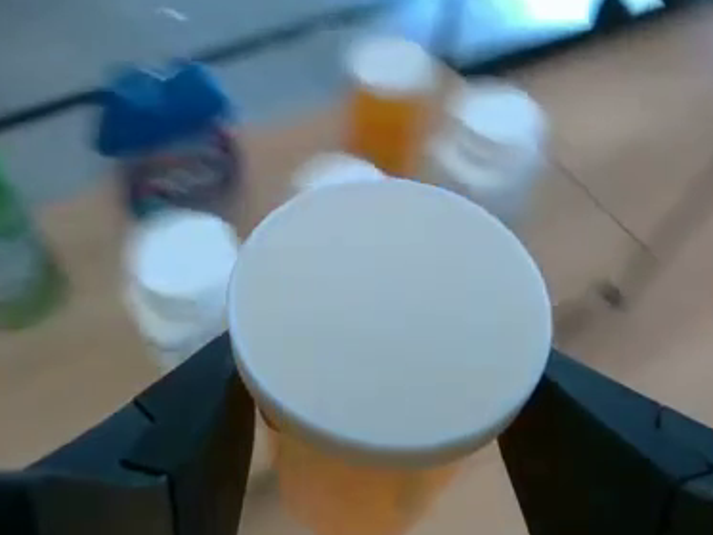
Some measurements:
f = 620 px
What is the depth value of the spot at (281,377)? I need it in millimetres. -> Around 80mm.
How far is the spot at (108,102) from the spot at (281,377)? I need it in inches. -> Best guess: 9.0in.
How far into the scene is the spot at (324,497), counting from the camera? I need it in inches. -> Depth: 4.0in.
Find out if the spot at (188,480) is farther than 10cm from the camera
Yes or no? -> No
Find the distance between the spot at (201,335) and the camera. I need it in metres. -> 0.232m or so.
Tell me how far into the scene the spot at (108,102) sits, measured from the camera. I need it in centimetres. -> Looks like 26.5cm.
